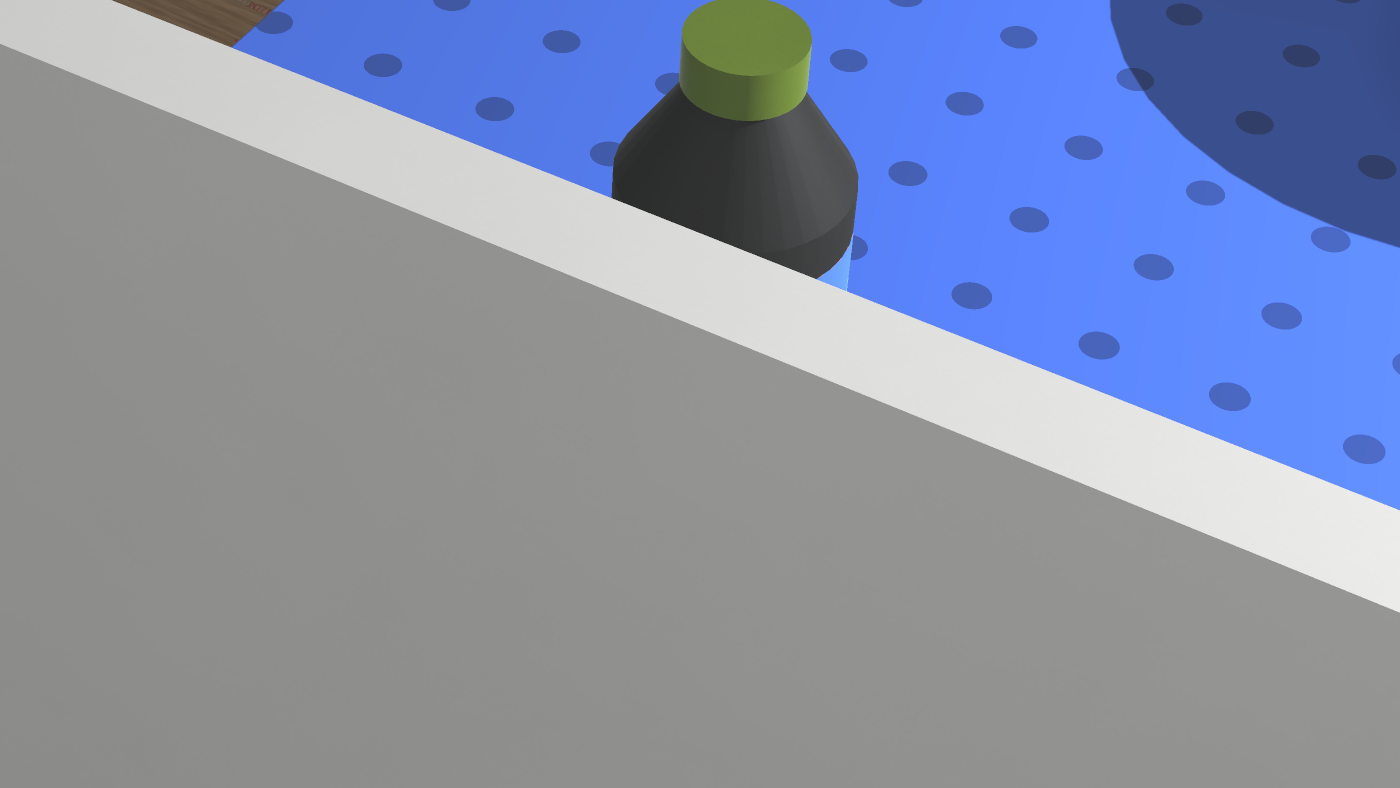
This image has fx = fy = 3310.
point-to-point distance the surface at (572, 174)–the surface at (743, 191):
17.4 cm.
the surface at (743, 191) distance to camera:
76.4 cm.
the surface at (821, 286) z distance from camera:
52.3 cm.
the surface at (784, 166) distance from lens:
76.5 cm.
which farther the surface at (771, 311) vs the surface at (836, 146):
The surface at (836, 146).
